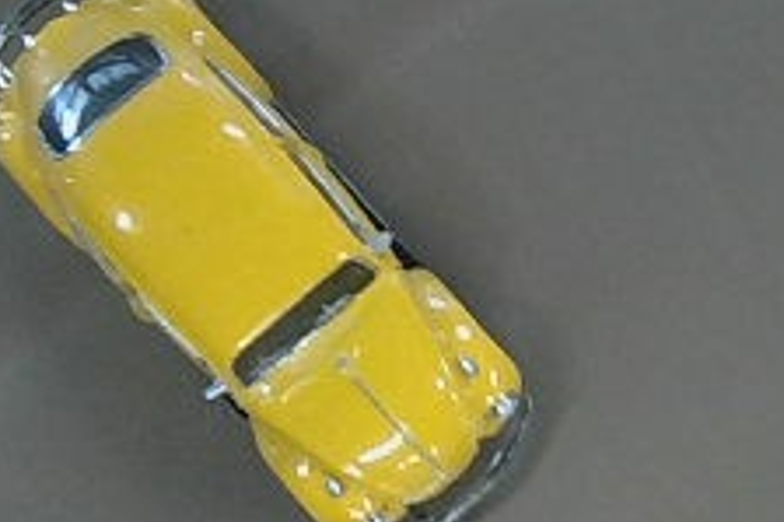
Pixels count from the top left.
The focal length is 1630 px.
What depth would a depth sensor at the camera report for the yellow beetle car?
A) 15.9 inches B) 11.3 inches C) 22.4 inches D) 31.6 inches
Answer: B
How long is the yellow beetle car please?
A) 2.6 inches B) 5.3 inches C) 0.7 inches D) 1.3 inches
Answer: B
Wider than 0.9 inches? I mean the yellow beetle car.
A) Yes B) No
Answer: A
